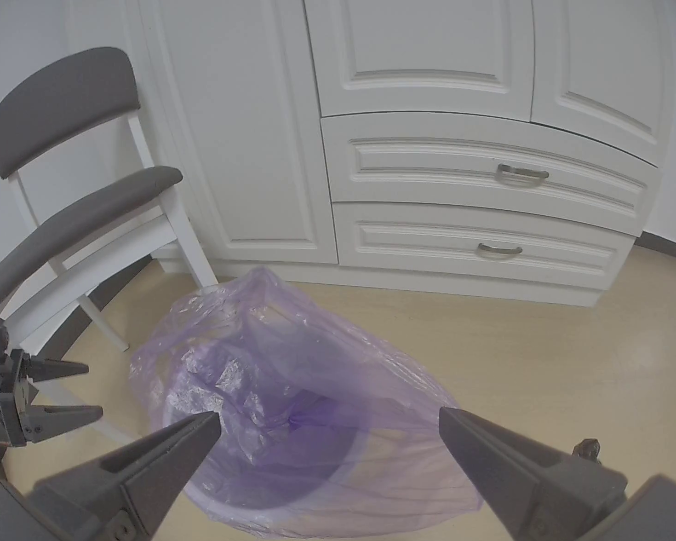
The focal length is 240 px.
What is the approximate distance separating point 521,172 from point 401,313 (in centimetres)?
41.8

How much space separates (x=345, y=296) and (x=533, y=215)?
1.672 feet

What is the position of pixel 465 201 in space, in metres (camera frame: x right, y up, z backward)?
(0.265, 0.147, -0.462)

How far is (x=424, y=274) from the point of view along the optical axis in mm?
613

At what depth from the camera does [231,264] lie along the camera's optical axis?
0.760m

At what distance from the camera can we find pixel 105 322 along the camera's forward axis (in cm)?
50.3

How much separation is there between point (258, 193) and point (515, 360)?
28.60 inches

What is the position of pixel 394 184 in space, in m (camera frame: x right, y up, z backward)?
(0.119, 0.180, -0.483)

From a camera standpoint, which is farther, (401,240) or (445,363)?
(401,240)

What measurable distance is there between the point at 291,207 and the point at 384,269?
0.942ft

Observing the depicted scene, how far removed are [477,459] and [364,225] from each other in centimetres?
53.2

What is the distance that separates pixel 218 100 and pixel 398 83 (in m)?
0.378

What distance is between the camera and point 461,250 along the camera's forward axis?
0.540 metres

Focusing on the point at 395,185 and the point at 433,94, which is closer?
the point at 433,94

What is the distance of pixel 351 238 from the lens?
23.39 inches

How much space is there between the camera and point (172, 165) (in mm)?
557

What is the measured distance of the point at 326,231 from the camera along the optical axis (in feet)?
1.960

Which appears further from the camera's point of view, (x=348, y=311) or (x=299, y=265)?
(x=299, y=265)

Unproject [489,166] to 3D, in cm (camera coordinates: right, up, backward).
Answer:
(29.4, 20.6, -40.7)

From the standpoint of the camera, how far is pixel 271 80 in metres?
0.399

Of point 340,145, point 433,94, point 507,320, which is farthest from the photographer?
point 507,320

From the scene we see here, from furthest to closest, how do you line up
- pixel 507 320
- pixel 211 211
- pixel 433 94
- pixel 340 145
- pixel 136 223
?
pixel 211 211 > pixel 507 320 > pixel 340 145 > pixel 433 94 > pixel 136 223

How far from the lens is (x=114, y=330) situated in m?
0.533
